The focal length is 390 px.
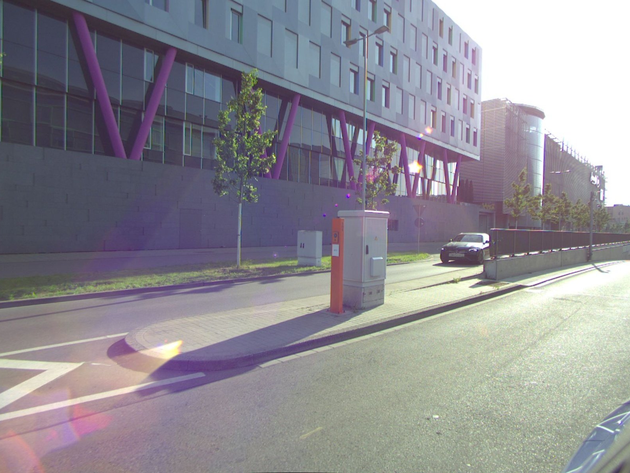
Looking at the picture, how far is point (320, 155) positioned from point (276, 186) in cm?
720

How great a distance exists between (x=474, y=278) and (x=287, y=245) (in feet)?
61.8

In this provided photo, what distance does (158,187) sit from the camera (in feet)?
73.3

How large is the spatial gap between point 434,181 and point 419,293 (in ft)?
154

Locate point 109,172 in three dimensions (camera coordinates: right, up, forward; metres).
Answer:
(-10.97, 3.31, 20.28)

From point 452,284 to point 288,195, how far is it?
20823mm

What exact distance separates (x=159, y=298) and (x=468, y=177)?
218 feet

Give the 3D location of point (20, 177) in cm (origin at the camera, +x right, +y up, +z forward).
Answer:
(-1361, 260, 1736)

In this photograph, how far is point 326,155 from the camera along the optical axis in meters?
37.8

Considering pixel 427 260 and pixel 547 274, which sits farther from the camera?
pixel 427 260

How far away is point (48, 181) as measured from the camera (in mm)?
18184

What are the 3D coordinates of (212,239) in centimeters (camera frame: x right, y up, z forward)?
(-668, -16, 2521)

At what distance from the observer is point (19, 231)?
17.4m

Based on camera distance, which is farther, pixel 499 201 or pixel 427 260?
pixel 499 201

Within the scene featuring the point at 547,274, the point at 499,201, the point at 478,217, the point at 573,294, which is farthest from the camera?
the point at 499,201

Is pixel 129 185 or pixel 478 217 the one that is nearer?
pixel 129 185

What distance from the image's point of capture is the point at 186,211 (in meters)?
23.7

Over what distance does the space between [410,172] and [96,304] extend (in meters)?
40.5

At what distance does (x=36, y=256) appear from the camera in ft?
53.6

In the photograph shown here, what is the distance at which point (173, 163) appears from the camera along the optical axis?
2406 centimetres

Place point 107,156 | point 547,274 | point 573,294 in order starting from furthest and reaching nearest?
point 107,156
point 547,274
point 573,294

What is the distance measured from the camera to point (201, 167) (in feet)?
83.9

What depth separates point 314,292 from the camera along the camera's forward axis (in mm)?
9611
